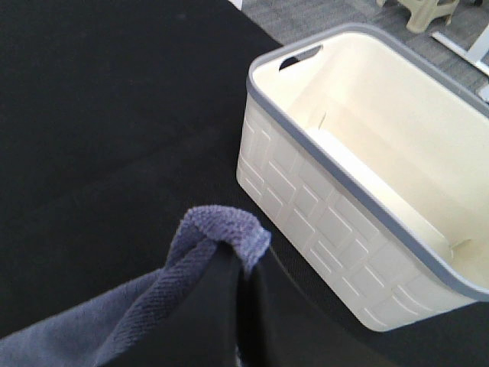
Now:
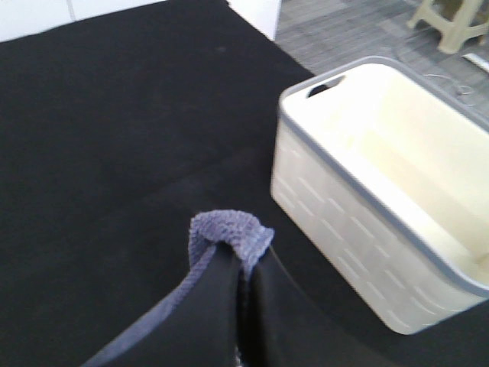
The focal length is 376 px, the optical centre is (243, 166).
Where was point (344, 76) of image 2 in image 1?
[321, 46]
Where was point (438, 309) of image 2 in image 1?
[421, 309]
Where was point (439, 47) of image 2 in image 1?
[408, 26]
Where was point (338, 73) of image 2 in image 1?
[315, 42]
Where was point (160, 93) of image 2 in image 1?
[110, 64]
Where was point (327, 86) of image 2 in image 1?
[299, 59]
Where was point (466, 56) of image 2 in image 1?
[433, 35]
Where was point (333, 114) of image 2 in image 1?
[306, 90]
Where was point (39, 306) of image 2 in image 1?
out of view
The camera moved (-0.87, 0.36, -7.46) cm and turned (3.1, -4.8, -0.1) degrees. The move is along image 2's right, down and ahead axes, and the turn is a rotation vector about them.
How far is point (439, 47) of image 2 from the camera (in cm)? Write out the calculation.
Match in image 1: (408, 26)
Lens distortion: small
With the camera's turn undone = (408, 26) rotated by (-3.1, 4.8, 0.1) degrees = (444, 44)
Parallax in x = 444 - 439 = 5 px, too small to triangulate
Depth by eye: about 247.9 cm
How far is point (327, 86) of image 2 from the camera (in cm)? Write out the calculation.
Match in image 1: (299, 59)
Lens distortion: small
With the camera's turn undone = (299, 59) rotated by (-3.1, 4.8, 0.1) degrees = (331, 79)
Parallax in y = 79 - 86 = -7 px, too small to triangulate
Depth by eye: about 63.0 cm
